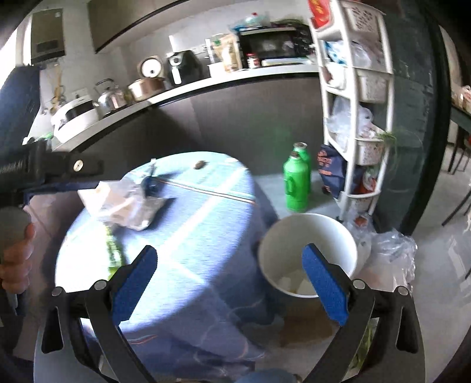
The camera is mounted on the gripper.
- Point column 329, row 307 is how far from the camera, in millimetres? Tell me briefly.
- The range from the camera to point column 329, row 307 is 66mm.
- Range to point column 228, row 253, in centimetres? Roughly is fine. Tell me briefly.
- Point column 228, row 253 appears at a camera distance of 23cm.
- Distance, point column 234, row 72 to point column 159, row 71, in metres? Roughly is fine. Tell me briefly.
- Point column 234, row 72 and point column 159, row 71 sit about 0.78m from each other.
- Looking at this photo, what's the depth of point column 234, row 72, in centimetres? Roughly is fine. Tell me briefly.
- Point column 234, row 72 lies at roughly 93cm from the camera.
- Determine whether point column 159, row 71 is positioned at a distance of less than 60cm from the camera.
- no
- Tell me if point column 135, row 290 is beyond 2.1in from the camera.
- yes
